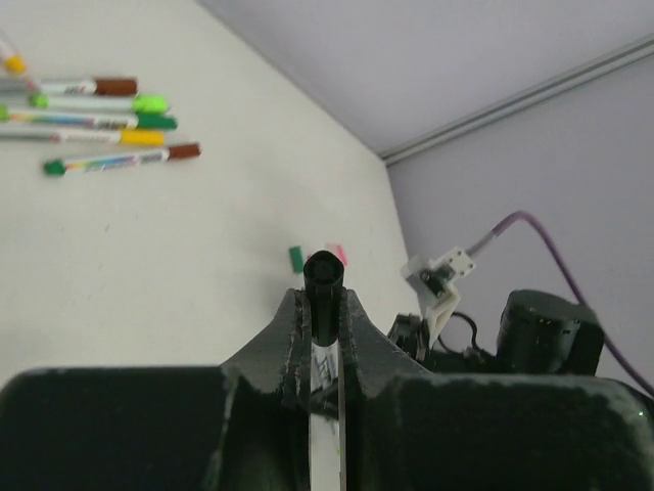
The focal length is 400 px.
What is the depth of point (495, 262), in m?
0.78
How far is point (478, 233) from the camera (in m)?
0.81
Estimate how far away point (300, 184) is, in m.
0.53
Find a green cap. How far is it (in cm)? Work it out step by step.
Location: (155, 104)
Endpoints: (133, 104), (168, 104)
Size in pixels = 168 - 133 = 35 px
Actual size ≈ 3.0 cm
Depth = focal length * actual size / size in pixels = 400 * 3.0 / 35 = 34.3 cm
